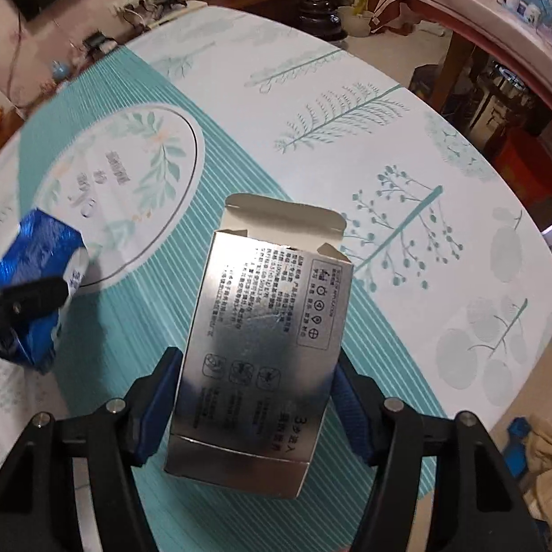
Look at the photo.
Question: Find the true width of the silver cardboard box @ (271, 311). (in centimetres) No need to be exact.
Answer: 6 centimetres

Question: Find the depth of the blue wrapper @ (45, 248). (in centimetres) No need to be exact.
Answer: 13 centimetres

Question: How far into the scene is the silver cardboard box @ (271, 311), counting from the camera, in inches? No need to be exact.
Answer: 4 inches

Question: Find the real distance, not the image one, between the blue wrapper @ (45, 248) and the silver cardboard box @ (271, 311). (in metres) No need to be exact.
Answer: 0.14 metres

